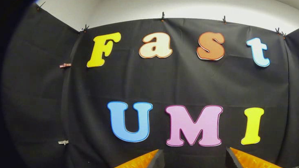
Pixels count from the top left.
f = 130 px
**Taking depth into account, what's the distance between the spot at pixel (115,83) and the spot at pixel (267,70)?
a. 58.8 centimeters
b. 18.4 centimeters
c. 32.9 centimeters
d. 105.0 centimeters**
d. 105.0 centimeters

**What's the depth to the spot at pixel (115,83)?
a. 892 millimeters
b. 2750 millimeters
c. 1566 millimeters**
a. 892 millimeters

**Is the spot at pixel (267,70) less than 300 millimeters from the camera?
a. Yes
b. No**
b. No

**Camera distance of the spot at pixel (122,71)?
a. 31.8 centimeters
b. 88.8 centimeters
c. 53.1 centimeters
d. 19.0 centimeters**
b. 88.8 centimeters

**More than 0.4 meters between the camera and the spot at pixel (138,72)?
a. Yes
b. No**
a. Yes

